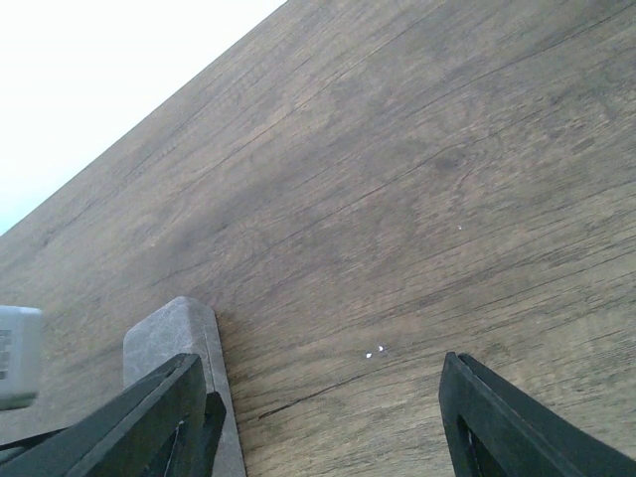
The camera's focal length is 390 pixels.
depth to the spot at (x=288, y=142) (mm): 329
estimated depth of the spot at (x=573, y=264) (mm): 184
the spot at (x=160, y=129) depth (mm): 463
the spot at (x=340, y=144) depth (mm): 297
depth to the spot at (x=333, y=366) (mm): 229
